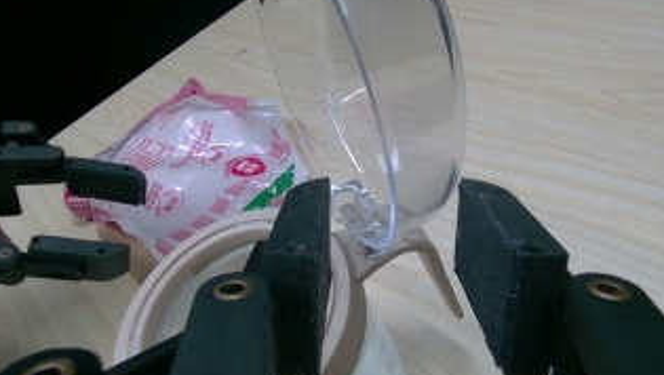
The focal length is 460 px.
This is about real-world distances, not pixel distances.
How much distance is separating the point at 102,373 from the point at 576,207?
0.232 metres

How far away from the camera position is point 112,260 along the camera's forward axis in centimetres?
21.4

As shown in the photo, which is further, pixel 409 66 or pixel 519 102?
pixel 519 102

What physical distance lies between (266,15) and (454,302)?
127 millimetres

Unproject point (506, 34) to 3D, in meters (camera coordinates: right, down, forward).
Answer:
(0.138, -0.121, 0.354)

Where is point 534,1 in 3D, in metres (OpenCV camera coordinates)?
(0.169, -0.156, 0.373)

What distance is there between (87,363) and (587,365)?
0.066 metres

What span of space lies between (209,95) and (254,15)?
0.658 ft

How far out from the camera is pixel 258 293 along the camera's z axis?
6.8 cm

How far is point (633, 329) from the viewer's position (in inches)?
2.33

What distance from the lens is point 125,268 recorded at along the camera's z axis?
223 mm

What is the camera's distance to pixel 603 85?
0.282m

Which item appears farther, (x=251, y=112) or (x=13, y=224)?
(x=13, y=224)

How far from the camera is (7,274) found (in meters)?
0.203

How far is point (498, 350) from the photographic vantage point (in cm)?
8.0

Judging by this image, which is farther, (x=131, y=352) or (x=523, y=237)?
(x=131, y=352)

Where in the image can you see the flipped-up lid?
[363,70]

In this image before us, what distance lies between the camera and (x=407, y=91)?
0.265 ft
